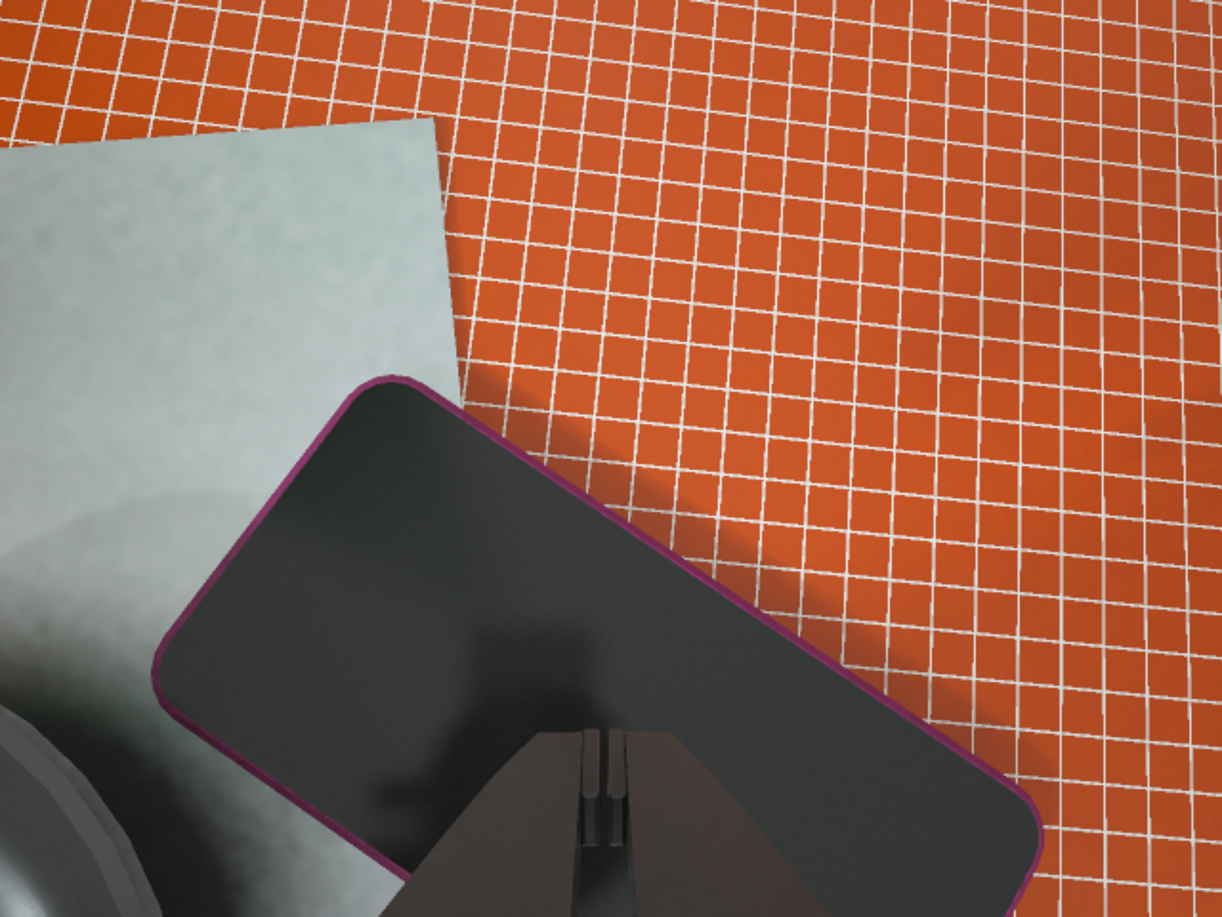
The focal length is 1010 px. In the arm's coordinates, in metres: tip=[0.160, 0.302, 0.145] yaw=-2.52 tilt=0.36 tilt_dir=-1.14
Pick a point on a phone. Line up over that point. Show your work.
Phone: at (552, 619)
Spot straight below the gripper: (576, 717)
Error right in the image: about -0.004 m
Error up in the image: about 0.018 m
Image right, in the arm's axes = (cos(yaw), sin(yaw)) = (cos(-2.52), sin(-2.52)) = (-0.813, -0.582)
Image up, in the arm's axes = (-sin(yaw), cos(yaw)) = (0.582, -0.813)
Move = error right * image right + error up * image up = -0.004 * (-0.813, -0.582) + 0.018 * (0.582, -0.813) = (0.014, -0.012) m
Goal = tip + move = (0.160, 0.302) + (0.014, -0.012) = (0.174, 0.290) m
Distance to move = sqrt(0.014^2 + (-0.012)^2) = 0.018 m
Lined up before the move (within 0.02 m)? 0.018 < 0.02, so yes
